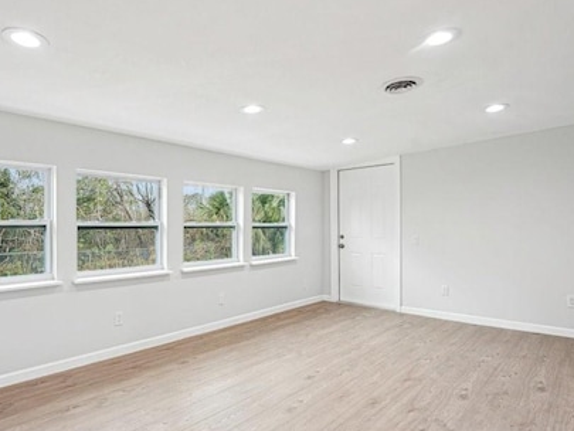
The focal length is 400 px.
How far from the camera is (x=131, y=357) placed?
3.61m

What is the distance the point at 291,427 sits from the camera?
2.47 meters

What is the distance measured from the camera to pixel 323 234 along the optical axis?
6631 millimetres

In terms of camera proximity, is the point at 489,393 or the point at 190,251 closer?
the point at 489,393

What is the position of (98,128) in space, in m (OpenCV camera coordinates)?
(-1.77, -0.81, 3.57)

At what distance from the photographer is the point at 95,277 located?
3.58m

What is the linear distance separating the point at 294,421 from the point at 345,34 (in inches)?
90.7

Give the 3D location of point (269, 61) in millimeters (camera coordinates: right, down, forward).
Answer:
(-110, -903, 2355)

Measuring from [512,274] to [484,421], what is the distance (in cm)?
268

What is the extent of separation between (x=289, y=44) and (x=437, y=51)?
33.6 inches

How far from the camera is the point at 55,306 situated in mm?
3246

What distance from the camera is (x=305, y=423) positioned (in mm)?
2528

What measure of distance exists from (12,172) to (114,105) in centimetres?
108

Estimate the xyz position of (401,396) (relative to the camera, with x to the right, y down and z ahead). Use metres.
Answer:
(0.83, 1.33, 2.99)

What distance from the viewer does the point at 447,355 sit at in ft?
12.9

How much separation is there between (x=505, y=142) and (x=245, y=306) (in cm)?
370

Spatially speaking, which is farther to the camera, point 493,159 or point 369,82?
point 493,159

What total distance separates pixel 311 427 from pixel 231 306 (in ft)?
8.47

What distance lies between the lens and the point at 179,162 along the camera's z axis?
14.3ft

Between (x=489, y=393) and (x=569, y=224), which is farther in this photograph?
(x=569, y=224)

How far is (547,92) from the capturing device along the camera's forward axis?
329 centimetres

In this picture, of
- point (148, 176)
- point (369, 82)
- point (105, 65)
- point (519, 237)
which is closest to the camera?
point (105, 65)

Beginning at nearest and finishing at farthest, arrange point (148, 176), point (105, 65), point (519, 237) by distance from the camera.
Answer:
point (105, 65), point (148, 176), point (519, 237)
